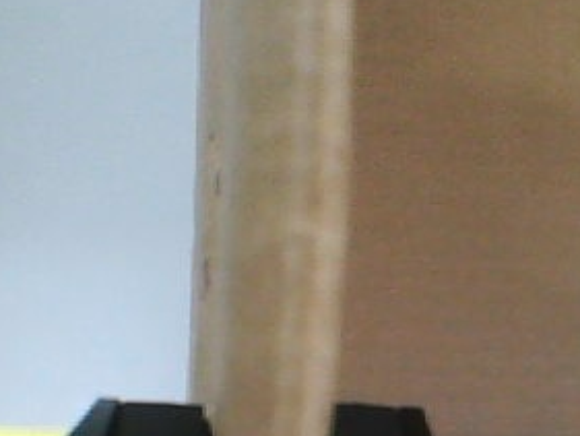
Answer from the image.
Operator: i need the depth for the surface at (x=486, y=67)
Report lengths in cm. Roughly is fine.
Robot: 32
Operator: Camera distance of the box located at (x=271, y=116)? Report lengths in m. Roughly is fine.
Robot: 0.08
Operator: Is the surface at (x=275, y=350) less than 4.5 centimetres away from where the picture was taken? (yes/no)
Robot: no
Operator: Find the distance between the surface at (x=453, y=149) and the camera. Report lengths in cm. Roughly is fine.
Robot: 31
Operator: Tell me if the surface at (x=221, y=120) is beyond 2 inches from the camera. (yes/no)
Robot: yes
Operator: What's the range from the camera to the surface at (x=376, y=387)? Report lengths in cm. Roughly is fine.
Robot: 30
